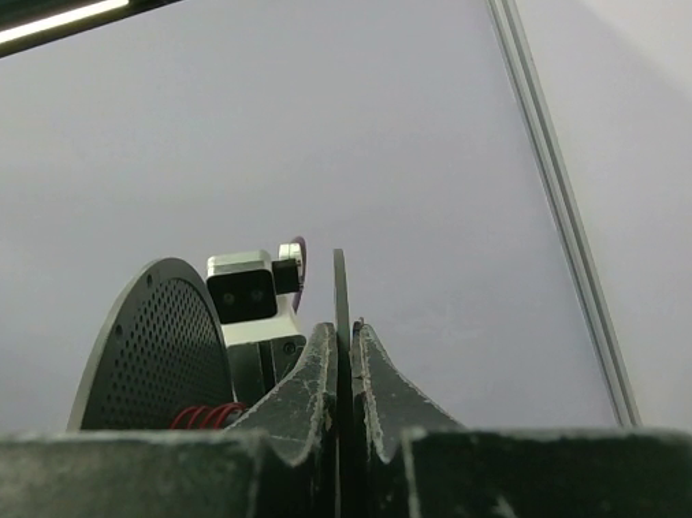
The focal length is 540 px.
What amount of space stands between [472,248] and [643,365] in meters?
0.34

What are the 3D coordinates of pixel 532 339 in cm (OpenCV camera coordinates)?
(31.5, 13.6, 89.3)

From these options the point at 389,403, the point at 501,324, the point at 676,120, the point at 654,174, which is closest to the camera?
the point at 389,403

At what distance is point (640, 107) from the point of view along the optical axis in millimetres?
675

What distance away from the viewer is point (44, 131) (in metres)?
0.73

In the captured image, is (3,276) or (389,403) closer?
(389,403)

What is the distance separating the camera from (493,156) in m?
0.85

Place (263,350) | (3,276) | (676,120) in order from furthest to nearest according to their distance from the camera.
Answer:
1. (3,276)
2. (676,120)
3. (263,350)

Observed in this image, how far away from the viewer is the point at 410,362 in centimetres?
85.6

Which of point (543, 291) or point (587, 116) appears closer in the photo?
point (587, 116)

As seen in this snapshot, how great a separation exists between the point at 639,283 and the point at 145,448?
88.8 cm

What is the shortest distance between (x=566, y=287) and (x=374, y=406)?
0.89 meters

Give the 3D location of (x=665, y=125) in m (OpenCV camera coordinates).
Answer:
(0.392, -0.164, 0.648)

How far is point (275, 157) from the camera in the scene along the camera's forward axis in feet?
2.59

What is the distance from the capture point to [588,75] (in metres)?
0.74

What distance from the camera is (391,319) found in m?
0.84

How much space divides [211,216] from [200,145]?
10.2cm

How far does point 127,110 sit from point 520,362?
2.374 feet

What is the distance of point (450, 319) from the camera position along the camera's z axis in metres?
0.86

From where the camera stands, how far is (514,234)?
86.9 cm

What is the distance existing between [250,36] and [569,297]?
0.66 meters

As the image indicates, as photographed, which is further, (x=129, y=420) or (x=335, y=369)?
(x=129, y=420)

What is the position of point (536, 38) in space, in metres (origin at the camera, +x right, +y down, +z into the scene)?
(0.292, -0.337, 0.817)
